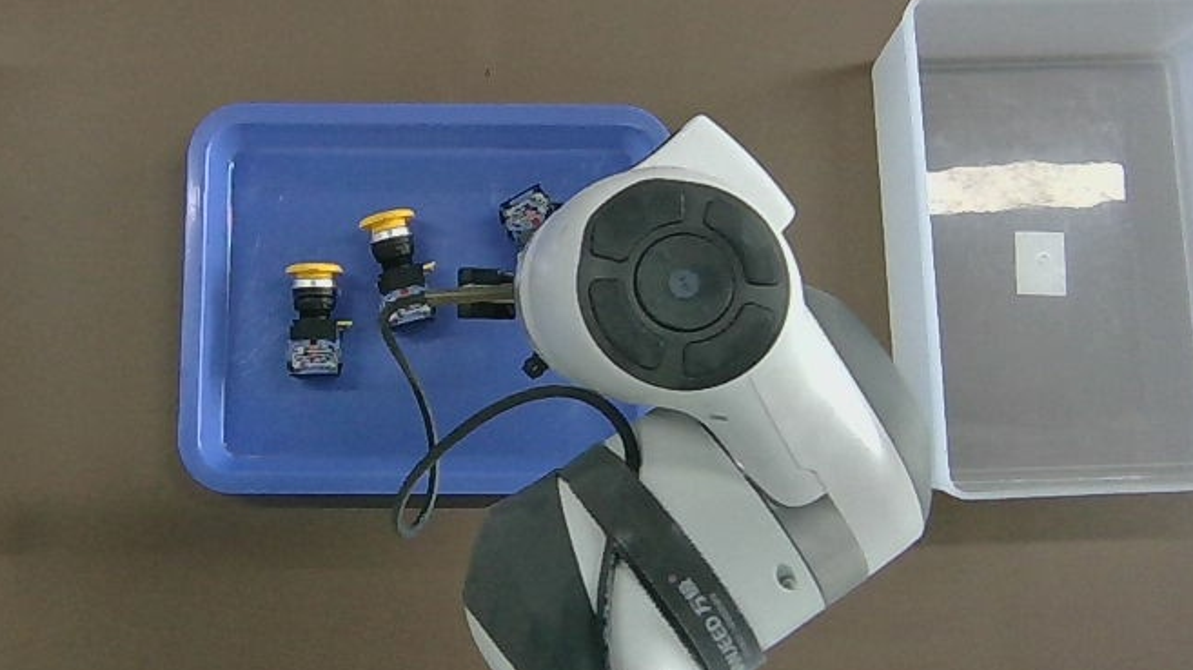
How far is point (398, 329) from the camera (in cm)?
87.0
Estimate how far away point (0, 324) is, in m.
0.872
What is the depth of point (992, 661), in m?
0.852
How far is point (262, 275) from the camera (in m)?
0.882
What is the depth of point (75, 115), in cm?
89.4
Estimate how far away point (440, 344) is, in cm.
87.7
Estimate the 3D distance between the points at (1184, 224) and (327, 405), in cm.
62.5
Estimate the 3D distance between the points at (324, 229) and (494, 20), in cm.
19.8
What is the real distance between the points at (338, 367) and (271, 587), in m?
0.158
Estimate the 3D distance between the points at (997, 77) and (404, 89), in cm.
42.9
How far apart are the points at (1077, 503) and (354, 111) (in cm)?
59.9
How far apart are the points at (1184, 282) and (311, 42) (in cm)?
64.9
